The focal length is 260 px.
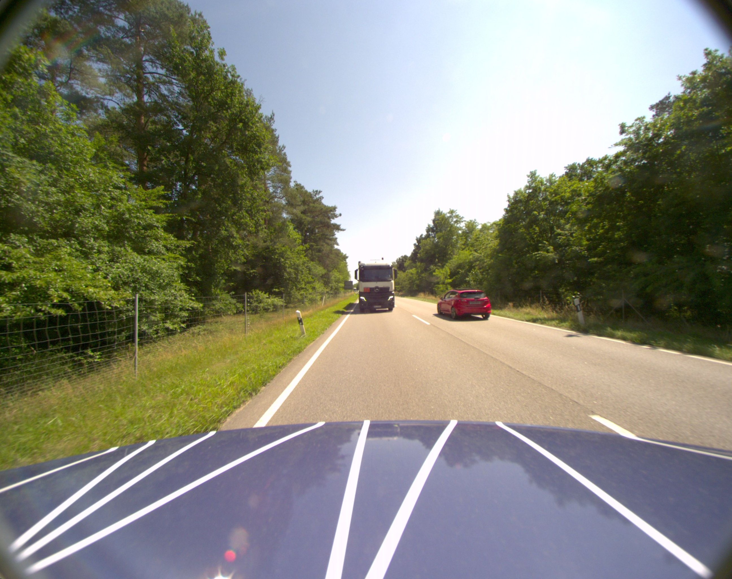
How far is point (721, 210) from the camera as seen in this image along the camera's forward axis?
8659 millimetres

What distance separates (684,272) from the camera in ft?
27.1

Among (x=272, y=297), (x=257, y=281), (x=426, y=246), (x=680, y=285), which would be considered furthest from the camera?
(x=426, y=246)

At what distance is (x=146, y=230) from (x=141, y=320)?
5588 mm

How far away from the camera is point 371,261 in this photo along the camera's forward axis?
1814 cm

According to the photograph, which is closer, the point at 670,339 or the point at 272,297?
the point at 670,339

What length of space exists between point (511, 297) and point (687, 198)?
1135cm

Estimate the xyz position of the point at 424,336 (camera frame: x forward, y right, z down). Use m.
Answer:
(8.98, 1.99, 1.52)

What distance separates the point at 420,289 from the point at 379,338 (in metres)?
44.2

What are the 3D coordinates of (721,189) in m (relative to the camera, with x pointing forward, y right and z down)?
(8.85, 12.18, -3.52)

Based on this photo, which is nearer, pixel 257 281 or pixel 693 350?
pixel 693 350

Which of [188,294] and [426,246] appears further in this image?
[426,246]

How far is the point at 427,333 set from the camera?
933 centimetres

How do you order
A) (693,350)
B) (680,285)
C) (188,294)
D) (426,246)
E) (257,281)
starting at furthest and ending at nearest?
(426,246) → (257,281) → (188,294) → (680,285) → (693,350)

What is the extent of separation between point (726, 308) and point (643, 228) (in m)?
7.39

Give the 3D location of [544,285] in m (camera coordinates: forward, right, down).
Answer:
(17.74, 12.19, -0.44)

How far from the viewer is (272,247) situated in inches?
978

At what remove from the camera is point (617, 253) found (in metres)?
12.9

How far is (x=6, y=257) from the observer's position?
579 cm

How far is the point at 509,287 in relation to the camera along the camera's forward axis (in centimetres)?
2022

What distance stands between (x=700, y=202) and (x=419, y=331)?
10.1m

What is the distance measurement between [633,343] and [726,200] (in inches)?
270

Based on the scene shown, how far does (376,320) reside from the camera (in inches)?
542
